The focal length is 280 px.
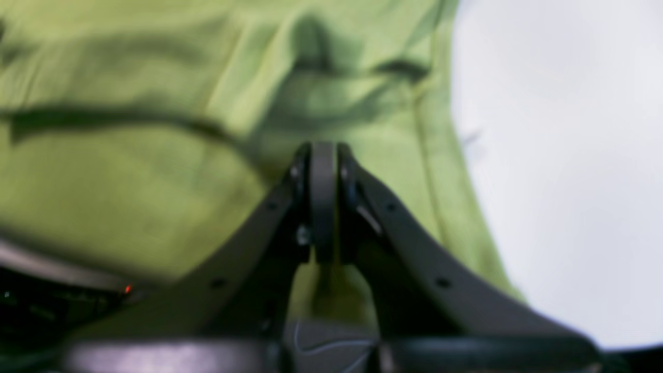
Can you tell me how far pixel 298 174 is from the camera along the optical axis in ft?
0.316

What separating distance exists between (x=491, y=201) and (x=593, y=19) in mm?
133

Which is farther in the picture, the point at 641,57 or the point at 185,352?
the point at 641,57

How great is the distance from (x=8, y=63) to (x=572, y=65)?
11.10 inches

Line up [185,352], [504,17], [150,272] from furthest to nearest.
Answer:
1. [504,17]
2. [150,272]
3. [185,352]

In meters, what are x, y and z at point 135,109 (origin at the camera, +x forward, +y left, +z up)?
(0.127, 0.088, 0.035)

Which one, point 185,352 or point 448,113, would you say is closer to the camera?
point 185,352

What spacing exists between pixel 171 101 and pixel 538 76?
187 millimetres

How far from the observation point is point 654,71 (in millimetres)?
159

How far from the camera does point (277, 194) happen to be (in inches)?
3.50

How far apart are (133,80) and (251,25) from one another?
0.196ft

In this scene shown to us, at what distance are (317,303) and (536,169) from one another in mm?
124

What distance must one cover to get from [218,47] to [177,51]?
18 millimetres

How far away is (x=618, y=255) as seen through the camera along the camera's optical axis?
0.134 m

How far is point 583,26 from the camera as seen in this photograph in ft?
0.529

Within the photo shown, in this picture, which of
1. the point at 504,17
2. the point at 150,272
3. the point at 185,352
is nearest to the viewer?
the point at 185,352

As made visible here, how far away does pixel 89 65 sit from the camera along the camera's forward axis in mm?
126

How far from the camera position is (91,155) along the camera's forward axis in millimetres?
124

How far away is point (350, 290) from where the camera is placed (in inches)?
4.47

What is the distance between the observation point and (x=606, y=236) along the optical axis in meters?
0.136

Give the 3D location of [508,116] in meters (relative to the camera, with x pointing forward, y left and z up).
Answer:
(0.146, -0.090, 0.036)

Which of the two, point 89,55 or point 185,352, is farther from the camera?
point 89,55

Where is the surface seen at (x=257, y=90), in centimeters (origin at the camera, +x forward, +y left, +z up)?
(12.6, 3.3, 4.3)
